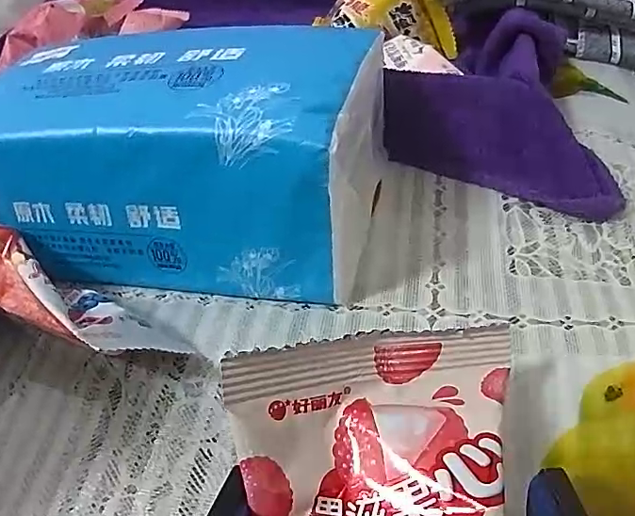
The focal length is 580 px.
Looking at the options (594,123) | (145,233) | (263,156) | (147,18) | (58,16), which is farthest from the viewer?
(147,18)

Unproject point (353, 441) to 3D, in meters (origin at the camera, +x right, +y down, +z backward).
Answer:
(0.006, 0.033, -0.102)

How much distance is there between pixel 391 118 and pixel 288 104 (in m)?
0.083

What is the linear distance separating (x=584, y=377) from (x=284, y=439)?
0.088 meters

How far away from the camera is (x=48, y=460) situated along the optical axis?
0.443 feet

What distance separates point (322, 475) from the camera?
99 millimetres

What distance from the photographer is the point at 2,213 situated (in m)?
0.177

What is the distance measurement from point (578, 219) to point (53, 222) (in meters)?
0.181

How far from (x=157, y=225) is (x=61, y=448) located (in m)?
0.068

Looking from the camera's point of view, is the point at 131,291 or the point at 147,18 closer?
the point at 131,291

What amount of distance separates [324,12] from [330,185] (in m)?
0.274

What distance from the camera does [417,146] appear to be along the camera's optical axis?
0.222 metres

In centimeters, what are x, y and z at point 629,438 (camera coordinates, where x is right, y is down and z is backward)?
(7.8, 4.4, -12.6)

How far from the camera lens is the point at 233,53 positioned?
175 mm

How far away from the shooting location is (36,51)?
215 mm

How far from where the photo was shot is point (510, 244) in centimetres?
18.7

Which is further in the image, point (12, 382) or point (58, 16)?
point (58, 16)

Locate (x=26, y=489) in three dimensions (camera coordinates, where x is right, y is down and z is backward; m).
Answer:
(-0.077, 0.056, -0.128)

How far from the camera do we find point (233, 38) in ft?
0.611

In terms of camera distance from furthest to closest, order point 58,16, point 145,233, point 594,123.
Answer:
point 58,16, point 594,123, point 145,233

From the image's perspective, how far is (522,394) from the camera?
14.1 cm

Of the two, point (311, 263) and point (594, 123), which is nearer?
point (311, 263)

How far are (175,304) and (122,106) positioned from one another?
0.062 meters
